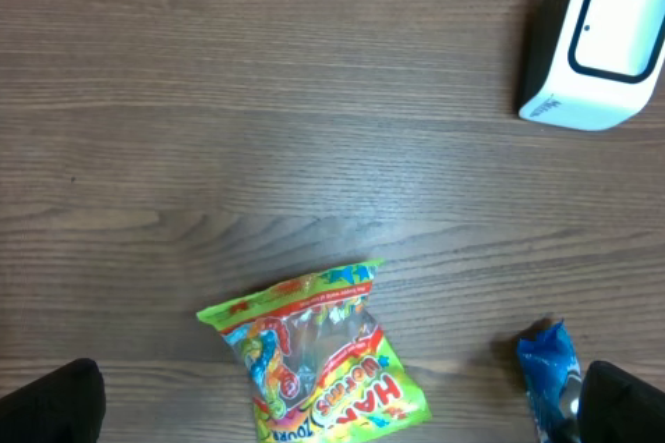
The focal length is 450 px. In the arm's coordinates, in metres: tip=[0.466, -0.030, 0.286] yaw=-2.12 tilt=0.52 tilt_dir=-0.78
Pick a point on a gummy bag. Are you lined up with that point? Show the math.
Gummy bag: at (338, 397)
Where the gripper would land: (291, 286)
Offset right in the image: about 0.038 m
Offset up in the image: about -0.088 m
Image right, in the arm's axes = (cos(yaw), sin(yaw)) = (cos(-2.12), sin(-2.12)) = (-0.522, -0.853)
Image up, in the arm's axes = (-sin(yaw), cos(yaw)) = (0.853, -0.522)
Move = offset right * image right + offset up * image up = 0.038 * (-0.522, -0.853) + (-0.088) * (0.853, -0.522) = (-0.095, 0.014) m
Target = tip + move = (0.466, -0.030) + (-0.095, 0.014) = (0.371, -0.016) m
Distance to move = sqrt((-0.095)^2 + 0.014^2) = 0.096 m
Lined up (within 0.02 m)? 0.096 >= 0.02, so no
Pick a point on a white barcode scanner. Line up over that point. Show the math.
White barcode scanner: at (609, 13)
Where the gripper would land: (291, 286)
Offset right in the image: about 0.233 m
Offset up in the image: about 0.207 m
Image right, in the arm's axes = (cos(yaw), sin(yaw)) = (cos(-2.12), sin(-2.12)) = (-0.522, -0.853)
Image up, in the arm's axes = (-sin(yaw), cos(yaw)) = (0.853, -0.522)
Move = offset right * image right + offset up * image up = 0.233 * (-0.522, -0.853) + 0.207 * (0.853, -0.522) = (0.055, -0.307) m
Target = tip + move = (0.466, -0.030) + (0.055, -0.307) = (0.521, -0.337) m
Distance to move = sqrt(0.055^2 + (-0.307)^2) = 0.312 m
Lined up before the move (within 0.02 m)? 0.312 >= 0.02, so no
